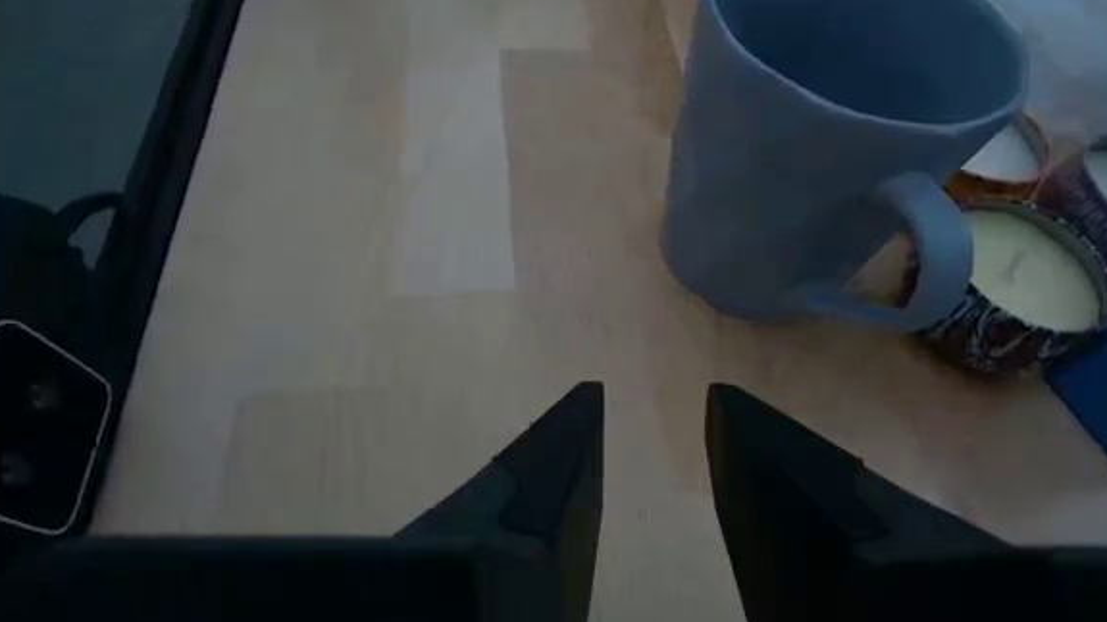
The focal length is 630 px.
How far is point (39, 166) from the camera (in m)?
0.228
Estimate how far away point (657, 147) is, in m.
0.273
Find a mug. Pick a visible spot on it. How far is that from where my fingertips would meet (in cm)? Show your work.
Where the fingertips would meet: pixel (654, 409), depth ≈ 10.9 cm
Mug: pixel (857, 60), depth ≈ 20.4 cm
Ahead = object depth − fingertip depth = 20.4 − 10.9 = 9.5 cm
Right of the fingertips ≈ 7.6 cm
Down from the fingertips ≈ -9.8 cm
Distance = √(ahead² + right² + down²) = √(9.5² + 7.6² + (-9.8)²) = 15.6 cm
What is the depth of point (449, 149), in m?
0.258
